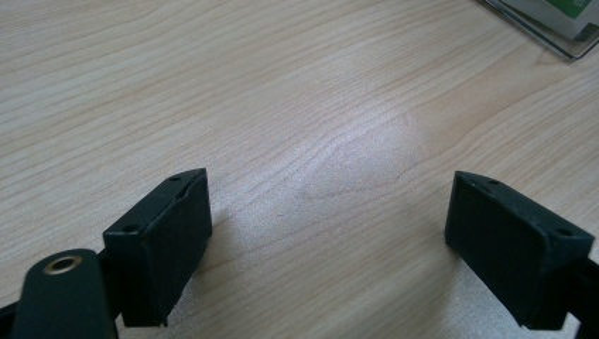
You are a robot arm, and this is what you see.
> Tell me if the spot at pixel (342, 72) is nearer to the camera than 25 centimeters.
Yes
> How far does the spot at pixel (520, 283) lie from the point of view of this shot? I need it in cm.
Approximately 6.6 centimeters.
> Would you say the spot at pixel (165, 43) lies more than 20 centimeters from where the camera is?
No
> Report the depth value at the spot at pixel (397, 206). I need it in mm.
It's about 111 millimeters away.
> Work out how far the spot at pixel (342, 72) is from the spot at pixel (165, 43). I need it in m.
That's roughly 0.086 meters.
